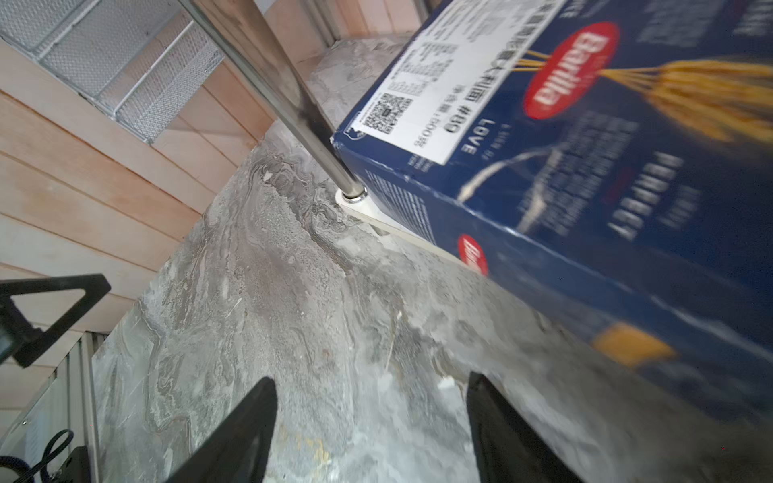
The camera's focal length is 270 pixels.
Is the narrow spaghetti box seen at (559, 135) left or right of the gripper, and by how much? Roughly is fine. 0.07 m right
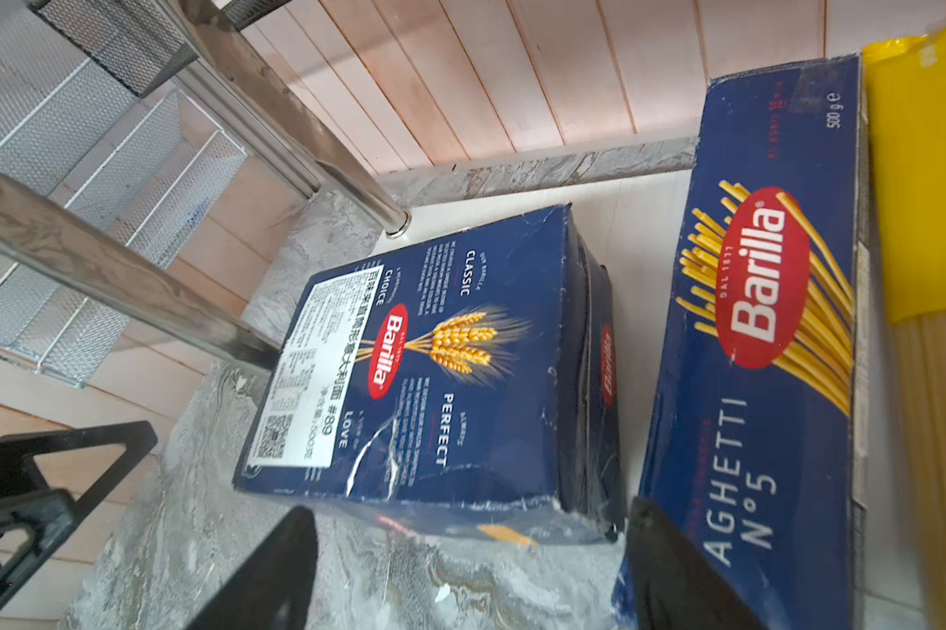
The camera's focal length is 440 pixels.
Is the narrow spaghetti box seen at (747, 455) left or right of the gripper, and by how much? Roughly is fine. 0.10 m right
